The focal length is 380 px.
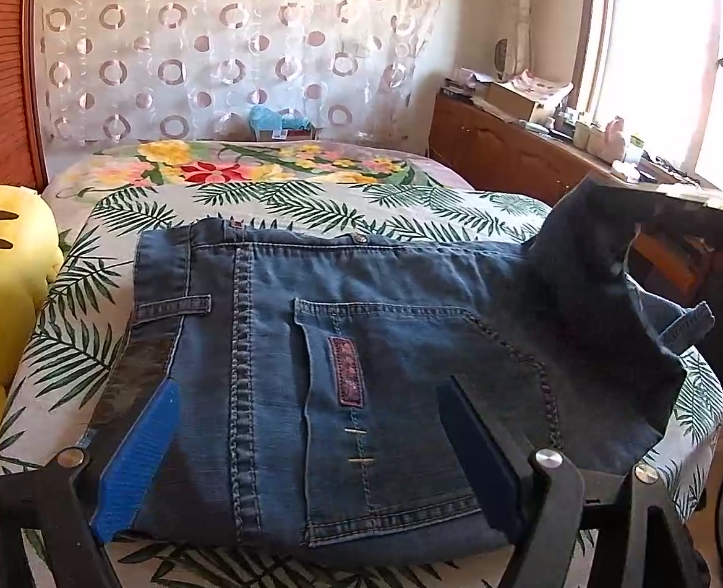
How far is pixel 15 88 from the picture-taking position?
59.9cm

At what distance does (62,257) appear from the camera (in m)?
0.537

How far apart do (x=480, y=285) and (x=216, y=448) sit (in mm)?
227

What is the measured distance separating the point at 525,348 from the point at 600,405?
0.231 ft

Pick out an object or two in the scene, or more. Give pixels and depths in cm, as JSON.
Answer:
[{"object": "low wooden cabinet", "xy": [517, 151], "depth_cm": 165.9}]

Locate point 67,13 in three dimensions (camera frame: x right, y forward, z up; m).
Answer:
(-1.393, 1.081, 1.407)

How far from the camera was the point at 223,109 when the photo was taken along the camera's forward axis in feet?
5.787

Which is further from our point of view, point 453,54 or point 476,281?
point 453,54

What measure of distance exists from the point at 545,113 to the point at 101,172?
1919mm

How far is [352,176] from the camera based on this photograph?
1.206 meters

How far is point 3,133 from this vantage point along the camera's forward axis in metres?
0.587

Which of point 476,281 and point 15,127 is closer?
point 476,281

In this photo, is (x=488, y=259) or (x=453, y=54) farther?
(x=453, y=54)

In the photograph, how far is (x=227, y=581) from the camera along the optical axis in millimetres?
126

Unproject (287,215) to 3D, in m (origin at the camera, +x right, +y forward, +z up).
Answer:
(-0.073, 0.373, 0.078)

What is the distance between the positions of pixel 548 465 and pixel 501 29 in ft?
8.457

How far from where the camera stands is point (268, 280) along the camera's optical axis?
0.244m

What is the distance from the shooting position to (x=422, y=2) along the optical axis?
5.633 feet
